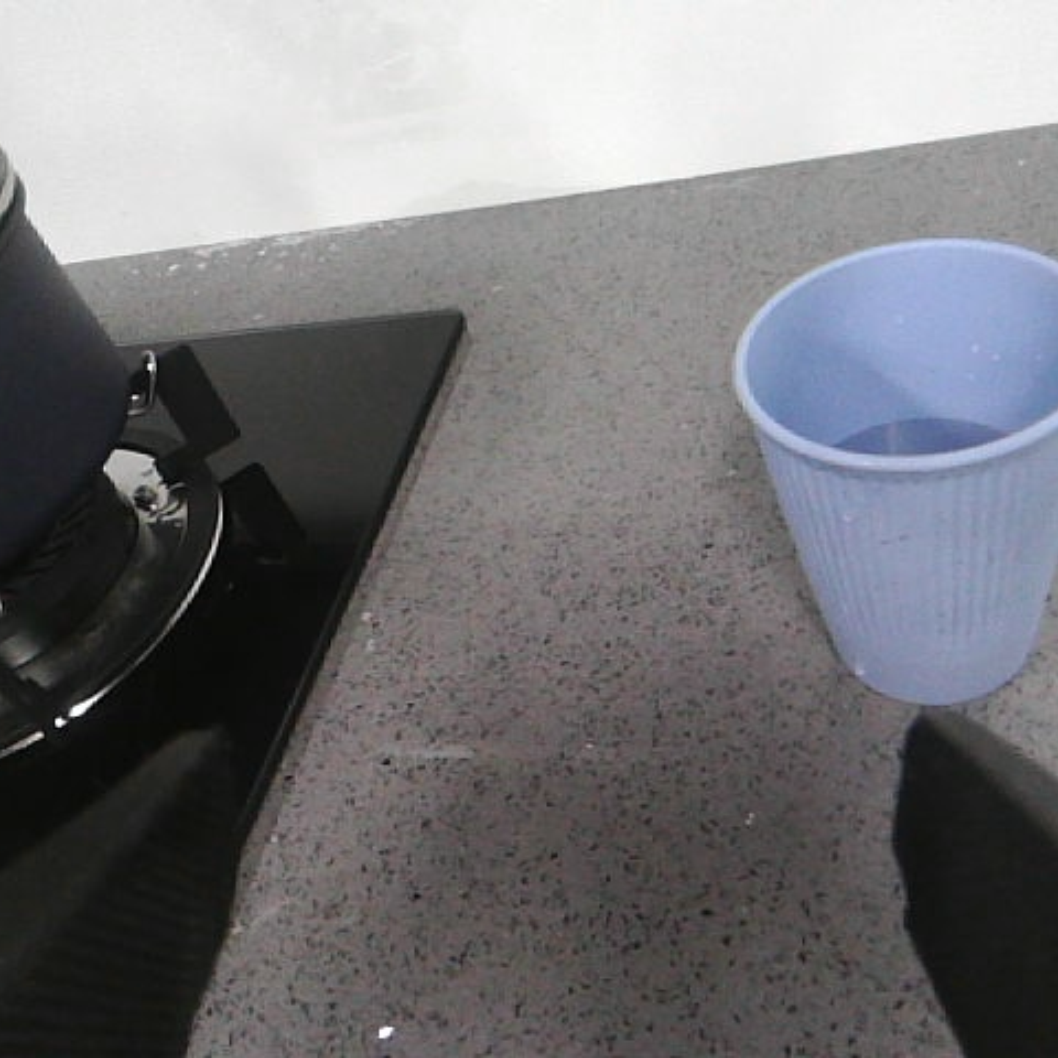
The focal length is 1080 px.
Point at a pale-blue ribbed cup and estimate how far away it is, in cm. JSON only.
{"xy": [920, 380], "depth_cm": 29.2}
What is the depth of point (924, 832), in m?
0.099
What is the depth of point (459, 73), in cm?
51.9
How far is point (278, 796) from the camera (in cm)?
33.4
